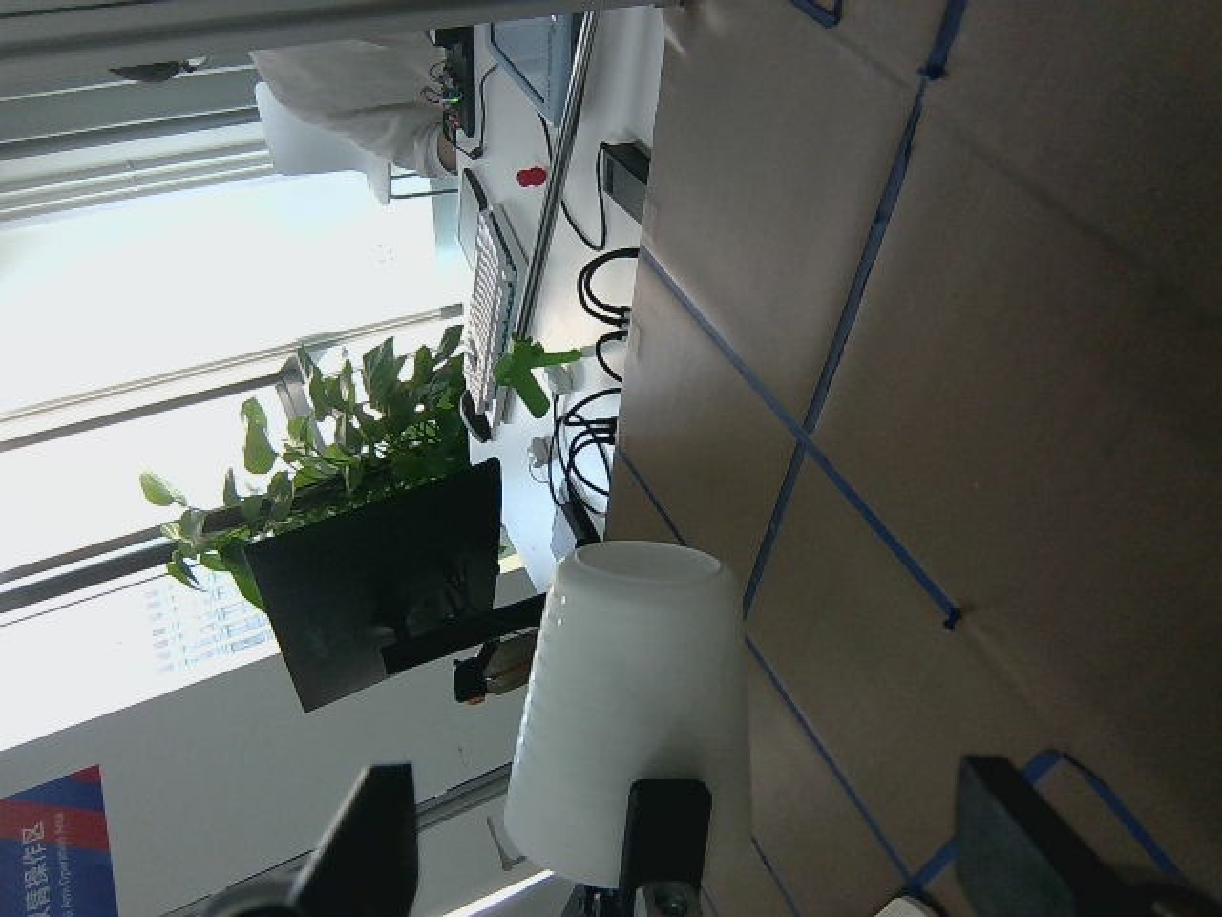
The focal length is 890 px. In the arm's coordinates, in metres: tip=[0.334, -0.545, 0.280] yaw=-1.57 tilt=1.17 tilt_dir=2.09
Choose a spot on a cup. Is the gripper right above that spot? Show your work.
Cup: pixel (621, 707)
Going straight down, the gripper lands: right of the image
Error right in the image ≈ -0.062 m
Error up in the image ≈ -0.055 m
Image right, in the arm's axes = (cos(yaw), sin(yaw)) = (cos(-1.57), sin(-1.57)) = (0.001, -1.000)
Image up, in the arm's axes = (-sin(yaw), cos(yaw)) = (1.000, 0.001)
Move = error right × image right + error up × image up = -0.062 × (0.001, -1.000) + (-0.055) × (1.000, 0.001) = (-0.055, 0.062) m
Goal = tip + move = (0.334, -0.545) + (-0.055, 0.062) = (0.279, -0.483) m
Length of the move = √((-0.055)² + 0.062²) = 0.083 m
Lined up (within 0.02 m)? 0.083 ≥ 0.02, so no
